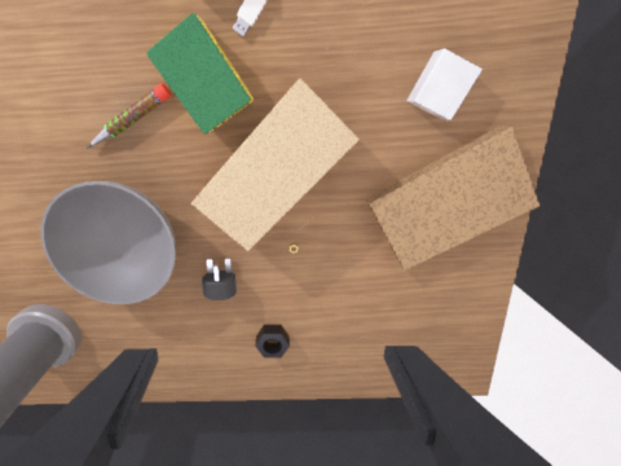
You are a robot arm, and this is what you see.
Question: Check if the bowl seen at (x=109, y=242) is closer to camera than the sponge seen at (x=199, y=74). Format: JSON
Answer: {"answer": false}

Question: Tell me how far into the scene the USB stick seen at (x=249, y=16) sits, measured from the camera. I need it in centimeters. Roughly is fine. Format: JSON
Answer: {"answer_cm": 31}

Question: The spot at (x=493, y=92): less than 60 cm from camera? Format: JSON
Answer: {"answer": true}

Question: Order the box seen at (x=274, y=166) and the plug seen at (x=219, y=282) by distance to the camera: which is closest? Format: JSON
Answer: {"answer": "box"}

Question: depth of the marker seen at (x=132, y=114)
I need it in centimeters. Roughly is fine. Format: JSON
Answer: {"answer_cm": 33}

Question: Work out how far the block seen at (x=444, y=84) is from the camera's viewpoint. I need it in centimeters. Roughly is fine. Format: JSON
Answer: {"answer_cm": 34}

